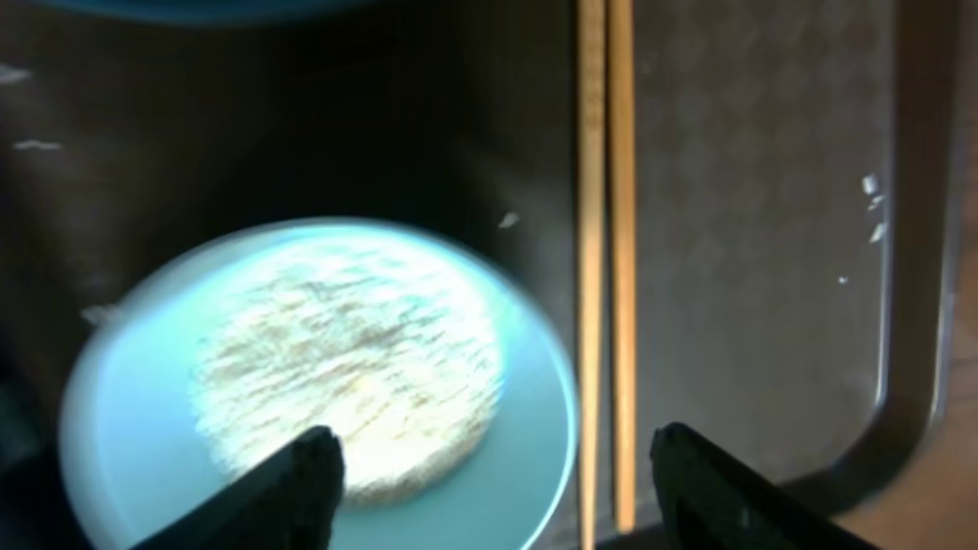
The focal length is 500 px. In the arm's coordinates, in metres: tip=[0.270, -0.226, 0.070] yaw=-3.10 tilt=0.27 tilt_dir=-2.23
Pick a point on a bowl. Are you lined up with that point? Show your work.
Bowl: pixel (141, 472)
Where the gripper would land: (452, 328)
Error right in the image ≈ -0.085 m
Error up in the image ≈ -0.027 m
Image right, in the arm's axes = (cos(yaw), sin(yaw)) = (cos(-3.10), sin(-3.10)) = (-0.999, -0.042)
Image up, in the arm's axes = (-sin(yaw), cos(yaw)) = (0.042, -0.999)
Move = error right × image right + error up × image up = -0.085 × (-0.999, -0.042) + (-0.027) × (0.042, -0.999) = (0.084, 0.031) m
Goal = tip + move = (0.270, -0.226) + (0.084, 0.031) = (0.354, -0.195) m
Length of the move = √(0.084² + 0.031²) = 0.090 m
Lined up (within 0.02 m)? 0.090 ≥ 0.02, so no
